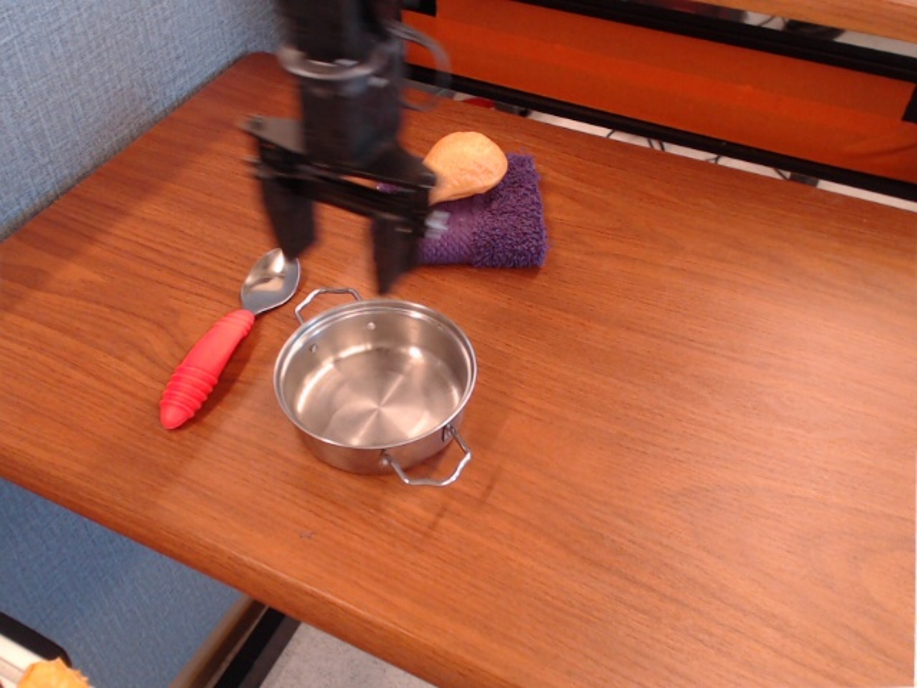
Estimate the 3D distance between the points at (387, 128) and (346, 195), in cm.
3.5
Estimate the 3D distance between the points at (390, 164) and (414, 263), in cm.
5.8
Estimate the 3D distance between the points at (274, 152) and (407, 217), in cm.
7.4
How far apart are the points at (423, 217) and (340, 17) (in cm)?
8.9
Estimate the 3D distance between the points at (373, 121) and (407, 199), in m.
0.04
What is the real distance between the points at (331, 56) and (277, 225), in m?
0.10
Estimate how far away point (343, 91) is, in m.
0.35
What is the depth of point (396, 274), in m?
0.40
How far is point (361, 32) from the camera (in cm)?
34.4
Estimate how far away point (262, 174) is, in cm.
39.9
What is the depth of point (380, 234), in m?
0.39
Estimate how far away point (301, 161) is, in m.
0.41
